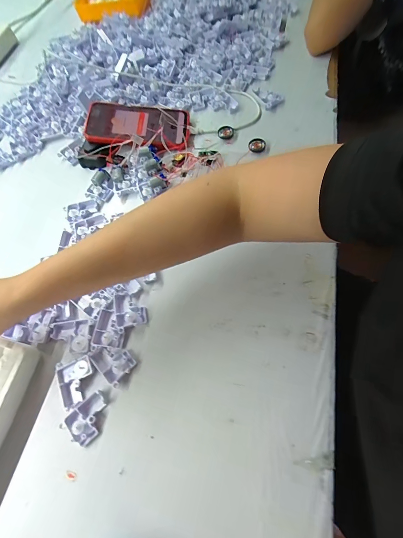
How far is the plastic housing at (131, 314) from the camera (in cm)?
35.1
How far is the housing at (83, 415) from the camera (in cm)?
30.9
